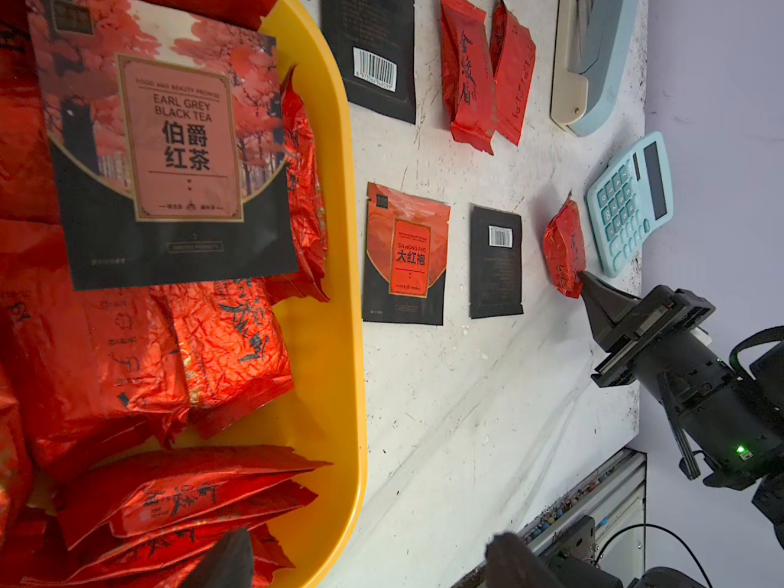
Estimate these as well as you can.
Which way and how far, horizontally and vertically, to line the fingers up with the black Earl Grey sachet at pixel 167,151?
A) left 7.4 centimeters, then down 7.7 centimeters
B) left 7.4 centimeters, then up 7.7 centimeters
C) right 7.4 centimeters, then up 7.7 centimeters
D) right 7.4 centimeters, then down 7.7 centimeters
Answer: B)
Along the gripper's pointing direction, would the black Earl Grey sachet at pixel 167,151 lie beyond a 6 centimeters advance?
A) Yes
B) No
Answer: A)
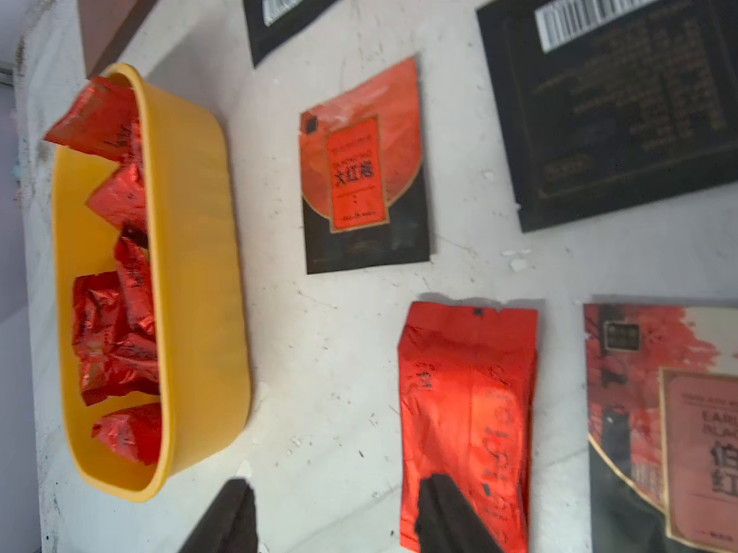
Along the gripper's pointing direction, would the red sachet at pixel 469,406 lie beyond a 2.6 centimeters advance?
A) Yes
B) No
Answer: A)
